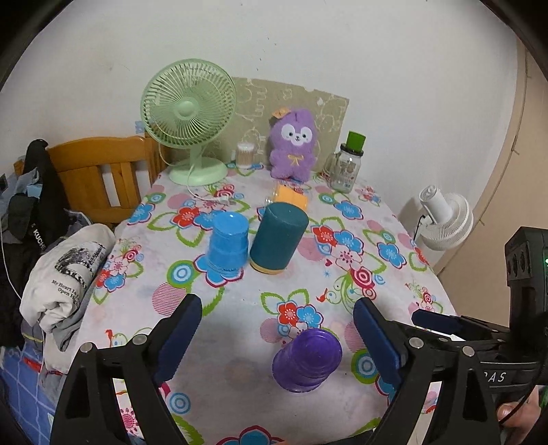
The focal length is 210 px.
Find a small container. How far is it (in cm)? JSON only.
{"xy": [305, 362], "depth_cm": 17.0}
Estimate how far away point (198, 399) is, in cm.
18.0
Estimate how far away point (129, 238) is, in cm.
34.3
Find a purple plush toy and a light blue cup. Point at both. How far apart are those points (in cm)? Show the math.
Purple plush toy: pixel (294, 136), depth ≈ 54.7 cm
Light blue cup: pixel (229, 244), depth ≈ 29.6 cm
Offset in the image plane ≈ 32.1 cm
Depth offset = 54.7 - 29.6 = 25.1 cm
Straight-line distance = √(offset in the image plane² + depth offset²) = √(32.1² + 25.1²) = 40.7 cm
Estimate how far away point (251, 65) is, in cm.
45.1
